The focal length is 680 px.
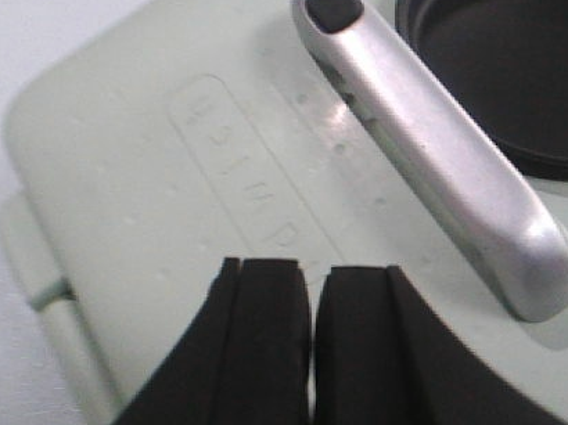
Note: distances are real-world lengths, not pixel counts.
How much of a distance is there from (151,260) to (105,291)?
0.021m

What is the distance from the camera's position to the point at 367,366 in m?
0.092

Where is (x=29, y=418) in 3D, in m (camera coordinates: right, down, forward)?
(-0.121, 0.098, 0.345)

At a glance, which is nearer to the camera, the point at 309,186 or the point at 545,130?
the point at 309,186

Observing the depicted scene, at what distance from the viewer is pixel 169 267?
259 millimetres

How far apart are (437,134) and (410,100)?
0.59 inches

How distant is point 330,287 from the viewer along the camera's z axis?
0.110 m

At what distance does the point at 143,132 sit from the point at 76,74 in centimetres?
4.7

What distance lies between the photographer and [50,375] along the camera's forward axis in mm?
353

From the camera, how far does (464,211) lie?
0.655ft

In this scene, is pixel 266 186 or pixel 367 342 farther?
pixel 266 186

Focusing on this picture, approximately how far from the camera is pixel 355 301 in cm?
10.6

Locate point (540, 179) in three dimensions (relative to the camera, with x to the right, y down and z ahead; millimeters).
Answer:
(121, -15, 314)

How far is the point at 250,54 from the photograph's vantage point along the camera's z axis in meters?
0.278

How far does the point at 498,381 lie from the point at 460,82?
28.7 cm

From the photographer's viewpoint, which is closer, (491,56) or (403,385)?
(403,385)

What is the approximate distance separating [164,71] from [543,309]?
17.6 centimetres

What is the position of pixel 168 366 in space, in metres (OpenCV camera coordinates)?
(-0.014, 0.019, 0.086)

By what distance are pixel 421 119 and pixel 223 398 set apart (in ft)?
0.476

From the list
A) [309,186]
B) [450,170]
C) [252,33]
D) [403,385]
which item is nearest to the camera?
[403,385]

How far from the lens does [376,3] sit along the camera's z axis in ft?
1.215

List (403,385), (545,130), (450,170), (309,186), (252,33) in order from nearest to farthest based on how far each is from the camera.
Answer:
(403,385)
(450,170)
(309,186)
(252,33)
(545,130)

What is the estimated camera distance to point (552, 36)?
0.357 meters
